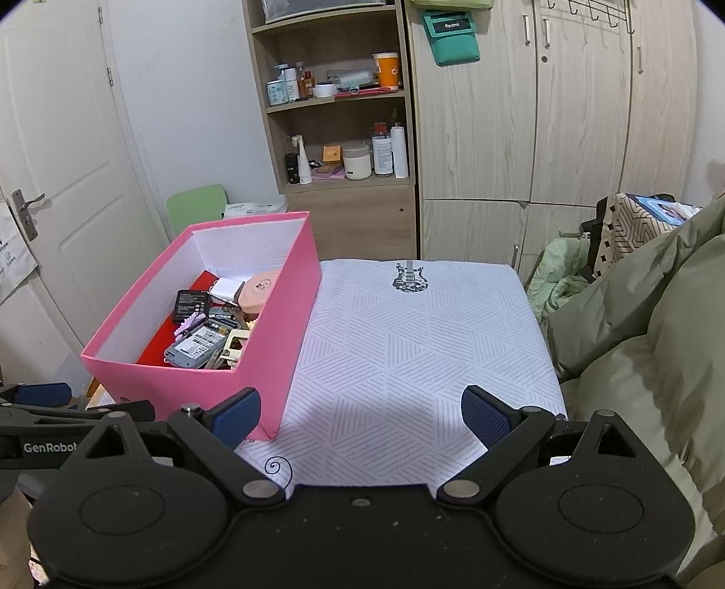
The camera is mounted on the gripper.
Q: Which would the camera see as farther away: the white bedcover near 416,336 or point 632,162?
a: the white bedcover near 416,336
b: point 632,162
A: b: point 632,162
Q: From this vantage point, how far off is point 298,103?
a: 1.006 m
b: 0.531 m
A: a: 1.006 m
Q: So which is further, point 221,547 or point 235,180?
a: point 235,180
b: point 221,547
A: a: point 235,180
Q: Work out how far point 419,315 is from the camera's viewpoint.
a: 0.438 m
b: 0.309 m
c: 0.154 m
d: 0.219 m
A: a: 0.438 m
Q: distance from camera to point 199,250?
a: 0.755 m
b: 0.511 m
c: 0.234 m
d: 0.346 m
A: b: 0.511 m
